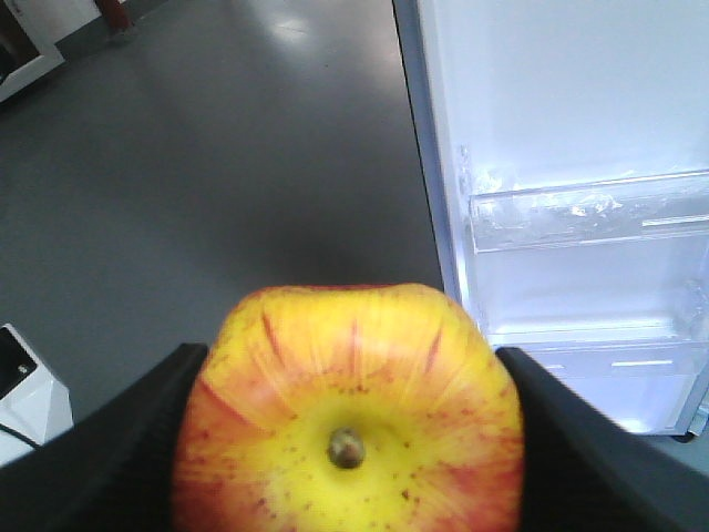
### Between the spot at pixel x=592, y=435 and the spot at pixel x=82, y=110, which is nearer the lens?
In the depth comparison of the spot at pixel x=82, y=110 and the spot at pixel x=592, y=435, the closer one is the spot at pixel x=592, y=435.

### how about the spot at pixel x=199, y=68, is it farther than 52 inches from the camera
yes

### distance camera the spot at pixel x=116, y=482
Measured from the camera, the spot at pixel x=116, y=482 is 2.8 inches away.

